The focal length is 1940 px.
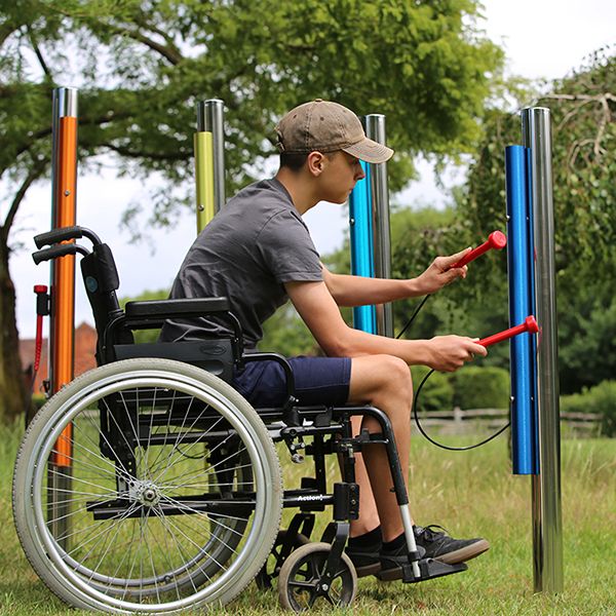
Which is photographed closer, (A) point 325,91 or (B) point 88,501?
(B) point 88,501

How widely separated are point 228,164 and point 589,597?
572 inches

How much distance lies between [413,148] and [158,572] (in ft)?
39.3

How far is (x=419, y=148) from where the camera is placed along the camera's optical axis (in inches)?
686

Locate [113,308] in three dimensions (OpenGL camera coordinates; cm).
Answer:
(-49, 0, -491)

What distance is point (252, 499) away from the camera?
481 cm

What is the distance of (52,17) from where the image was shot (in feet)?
52.9

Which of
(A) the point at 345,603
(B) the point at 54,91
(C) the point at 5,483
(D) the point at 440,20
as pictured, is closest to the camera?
(A) the point at 345,603

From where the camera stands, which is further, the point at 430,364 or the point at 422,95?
the point at 422,95

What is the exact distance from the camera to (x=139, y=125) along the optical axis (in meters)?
18.8

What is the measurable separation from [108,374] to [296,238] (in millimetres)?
634

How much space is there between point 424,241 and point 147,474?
438 inches

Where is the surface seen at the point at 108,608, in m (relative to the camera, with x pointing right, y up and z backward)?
(-0.47, -0.70, -4.56)

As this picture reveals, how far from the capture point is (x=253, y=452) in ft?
14.8

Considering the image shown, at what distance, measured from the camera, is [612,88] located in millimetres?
14306

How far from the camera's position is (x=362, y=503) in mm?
5369

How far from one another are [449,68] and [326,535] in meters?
11.4

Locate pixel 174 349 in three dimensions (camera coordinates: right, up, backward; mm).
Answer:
(-329, -102, -4772)

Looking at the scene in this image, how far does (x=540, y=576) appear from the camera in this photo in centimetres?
550

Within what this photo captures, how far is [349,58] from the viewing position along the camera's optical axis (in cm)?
1570

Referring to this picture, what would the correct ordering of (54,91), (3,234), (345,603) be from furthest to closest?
1. (3,234)
2. (54,91)
3. (345,603)

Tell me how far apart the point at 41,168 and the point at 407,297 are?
47.4 feet

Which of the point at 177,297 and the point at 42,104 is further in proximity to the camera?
the point at 42,104
